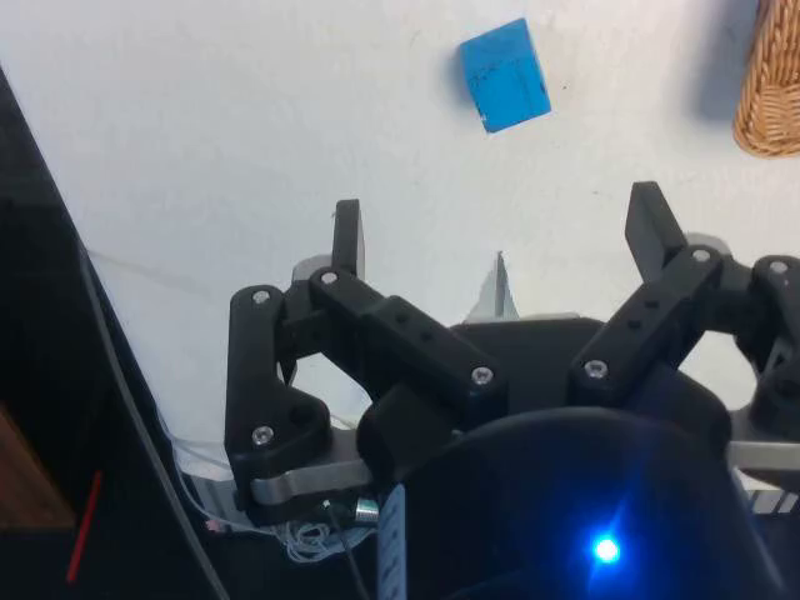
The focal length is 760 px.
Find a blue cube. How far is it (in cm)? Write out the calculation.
Location: (501, 63)
Edges: (489, 31), (518, 123)
Span in pixels = √((518 - 489)² + (123 - 31)²) = 96 px
Actual span ≈ 6.8 cm
Distance = focal length × actual span / span in pixels = 760 × 6.8 / 96 = 53.8 cm
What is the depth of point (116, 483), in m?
1.84
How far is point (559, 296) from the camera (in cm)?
74.5
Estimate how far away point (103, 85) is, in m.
0.58
